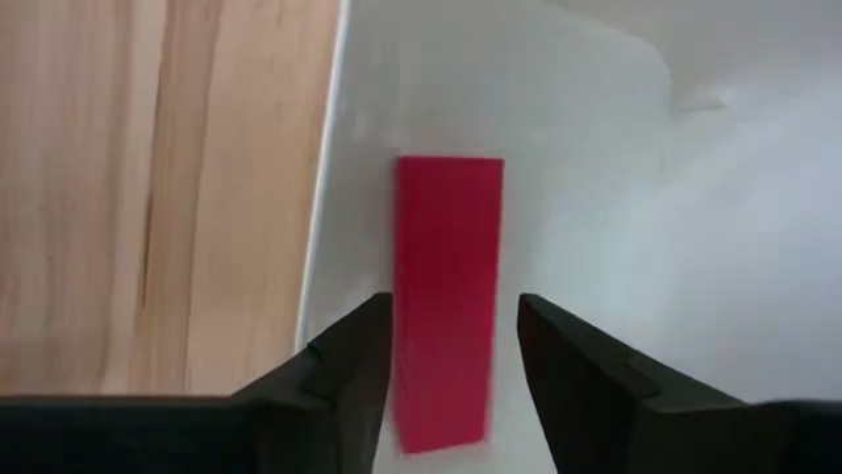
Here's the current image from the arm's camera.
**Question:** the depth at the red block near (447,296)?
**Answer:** 12.1 centimetres from the camera.

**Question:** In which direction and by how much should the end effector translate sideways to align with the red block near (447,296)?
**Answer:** Just about 0.3 centimetres left.

